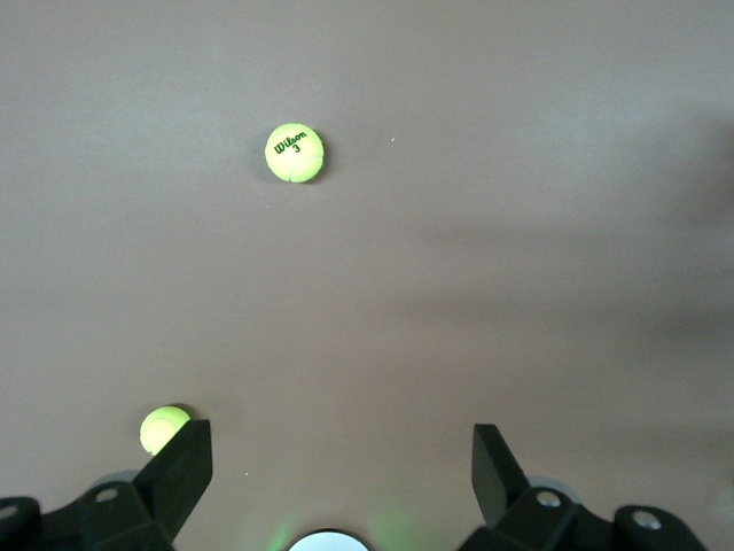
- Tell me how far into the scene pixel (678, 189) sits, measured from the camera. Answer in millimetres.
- Approximately 593 mm.
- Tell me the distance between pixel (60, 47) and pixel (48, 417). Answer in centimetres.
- Close to 50.0 cm.
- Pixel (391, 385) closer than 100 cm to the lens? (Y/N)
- Y.
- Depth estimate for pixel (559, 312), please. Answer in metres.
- Roughly 0.627 m from the viewpoint.
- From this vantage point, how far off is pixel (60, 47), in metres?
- The camera is 0.531 m from pixel (60, 47).
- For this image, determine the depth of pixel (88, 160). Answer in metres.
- Pixel (88, 160) sits about 0.560 m away.
